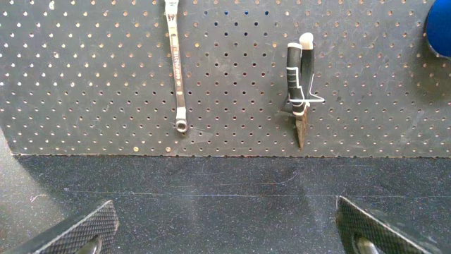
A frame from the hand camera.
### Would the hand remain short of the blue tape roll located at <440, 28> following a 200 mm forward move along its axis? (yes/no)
Yes

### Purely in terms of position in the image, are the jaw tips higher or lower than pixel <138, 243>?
Higher

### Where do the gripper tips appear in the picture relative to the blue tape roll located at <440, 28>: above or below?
Below

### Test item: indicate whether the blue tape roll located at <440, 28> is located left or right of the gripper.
Right

